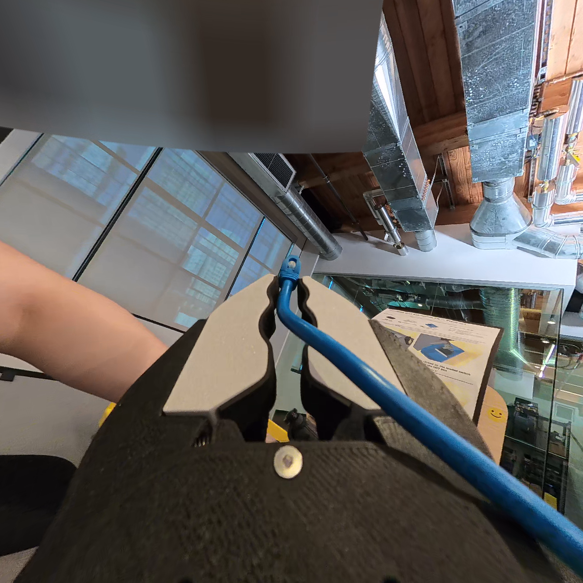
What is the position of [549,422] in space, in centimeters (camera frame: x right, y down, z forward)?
(488.8, 248.6, 464.0)

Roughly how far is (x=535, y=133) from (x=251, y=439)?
2.501 m

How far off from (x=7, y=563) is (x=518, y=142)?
8.559 ft

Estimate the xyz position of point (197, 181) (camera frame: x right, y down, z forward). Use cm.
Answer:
(-116.8, -136.8, 304.0)

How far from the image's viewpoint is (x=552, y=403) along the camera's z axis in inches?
169.03

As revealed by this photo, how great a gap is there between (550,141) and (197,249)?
327.8cm

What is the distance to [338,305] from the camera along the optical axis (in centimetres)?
10.4

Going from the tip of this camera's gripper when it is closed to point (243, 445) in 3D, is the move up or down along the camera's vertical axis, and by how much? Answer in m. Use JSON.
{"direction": "down", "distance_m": 0.040}

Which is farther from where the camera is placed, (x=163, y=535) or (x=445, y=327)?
(x=445, y=327)

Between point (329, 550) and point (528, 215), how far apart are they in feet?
10.540

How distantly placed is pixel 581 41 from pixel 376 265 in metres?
2.328

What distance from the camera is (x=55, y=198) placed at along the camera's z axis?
2158 mm

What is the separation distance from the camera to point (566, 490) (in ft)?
14.496

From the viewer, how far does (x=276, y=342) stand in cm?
376.3

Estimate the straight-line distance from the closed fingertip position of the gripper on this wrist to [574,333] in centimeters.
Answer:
435.7

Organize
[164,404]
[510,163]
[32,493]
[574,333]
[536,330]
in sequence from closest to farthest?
[164,404] < [32,493] < [510,163] < [574,333] < [536,330]

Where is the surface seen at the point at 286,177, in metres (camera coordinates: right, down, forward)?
(-0.058, -1.309, 2.809)

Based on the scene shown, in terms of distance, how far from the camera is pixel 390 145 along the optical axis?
1925 millimetres

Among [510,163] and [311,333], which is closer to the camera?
[311,333]

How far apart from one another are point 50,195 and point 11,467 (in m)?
2.767

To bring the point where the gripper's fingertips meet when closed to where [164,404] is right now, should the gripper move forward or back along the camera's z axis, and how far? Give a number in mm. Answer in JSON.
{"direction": "back", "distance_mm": 80}

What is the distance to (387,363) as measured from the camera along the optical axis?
0.076 m

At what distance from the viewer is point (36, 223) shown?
82.15 inches

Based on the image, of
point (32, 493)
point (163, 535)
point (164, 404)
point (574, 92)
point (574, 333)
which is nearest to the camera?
point (163, 535)

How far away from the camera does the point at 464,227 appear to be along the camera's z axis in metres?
2.923

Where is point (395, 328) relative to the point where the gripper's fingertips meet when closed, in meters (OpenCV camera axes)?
(0.280, 0.107, 0.510)

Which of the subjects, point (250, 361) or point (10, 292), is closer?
point (250, 361)
